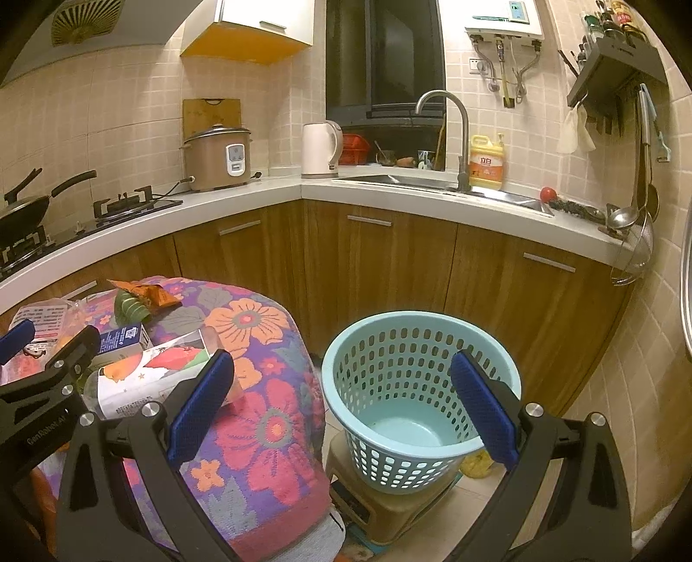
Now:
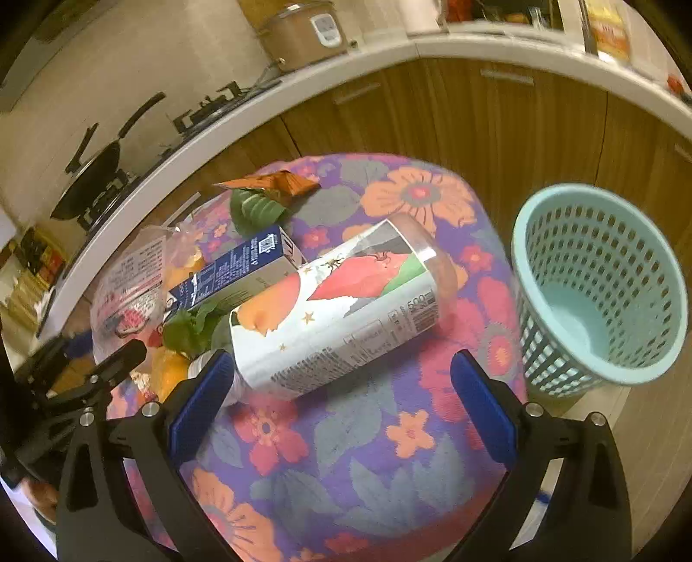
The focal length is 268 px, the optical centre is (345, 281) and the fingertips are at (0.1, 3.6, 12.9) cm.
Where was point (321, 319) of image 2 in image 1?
[147, 378]
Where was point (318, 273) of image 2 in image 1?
[153, 353]
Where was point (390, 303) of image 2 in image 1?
[186, 375]
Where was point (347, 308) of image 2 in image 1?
[163, 374]
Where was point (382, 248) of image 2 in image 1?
[189, 344]
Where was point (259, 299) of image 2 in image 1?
[118, 363]
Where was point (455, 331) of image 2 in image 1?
[244, 411]
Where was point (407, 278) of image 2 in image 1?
[198, 362]
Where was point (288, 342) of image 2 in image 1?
[128, 388]
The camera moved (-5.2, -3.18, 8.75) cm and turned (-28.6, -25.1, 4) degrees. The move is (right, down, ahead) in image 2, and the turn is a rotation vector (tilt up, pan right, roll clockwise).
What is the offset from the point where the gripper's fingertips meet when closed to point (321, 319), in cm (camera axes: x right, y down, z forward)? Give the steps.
Match in image 1: (147, 378)
Lens distortion: too large to triangulate
Estimated depth ~ 12.8 cm
Right of the camera = (x - centre x) * depth / focal length = (321 - 345) * 12.8 / 268 = -1.1 cm
Down from the camera = (y - centre y) * depth / focal length = (319 - 281) * 12.8 / 268 = 1.8 cm
Offset = (right, down, depth) - fingertips = (-1.1, 1.8, 12.8) - (0.1, 3.6, 12.9) = (-1.2, -1.8, -0.1) cm
Between the fingers? maybe
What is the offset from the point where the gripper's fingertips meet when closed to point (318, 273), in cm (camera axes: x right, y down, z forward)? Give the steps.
Match in image 1: (153, 353)
Lens distortion: too large to triangulate
Estimated depth ~ 14.1 cm
Right of the camera = (x - centre x) * depth / focal length = (318 - 345) * 14.1 / 268 = -1.4 cm
Down from the camera = (y - centre y) * depth / focal length = (273 - 281) * 14.1 / 268 = -0.4 cm
Offset = (right, down, depth) - fingertips = (-1.4, -0.4, 14.1) - (0.1, 3.6, 12.9) = (-1.5, -4.0, 1.2) cm
Between the fingers? no
